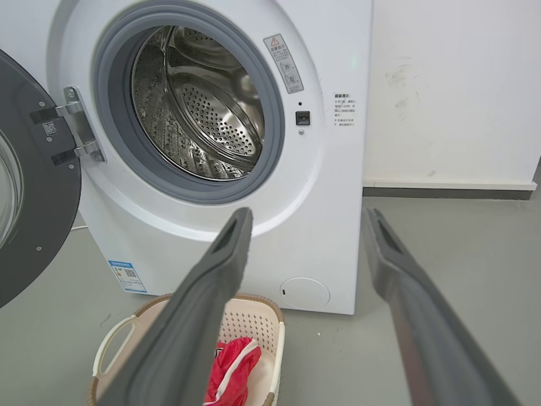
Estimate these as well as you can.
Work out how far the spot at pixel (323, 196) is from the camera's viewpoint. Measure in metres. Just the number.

0.479

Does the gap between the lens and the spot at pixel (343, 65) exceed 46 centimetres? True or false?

False.

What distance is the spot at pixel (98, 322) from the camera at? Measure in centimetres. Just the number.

76.2

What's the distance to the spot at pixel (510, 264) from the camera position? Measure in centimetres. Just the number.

71.9

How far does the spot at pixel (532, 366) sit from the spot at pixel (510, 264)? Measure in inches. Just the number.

12.3

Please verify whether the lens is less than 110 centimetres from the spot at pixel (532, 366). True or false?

True.

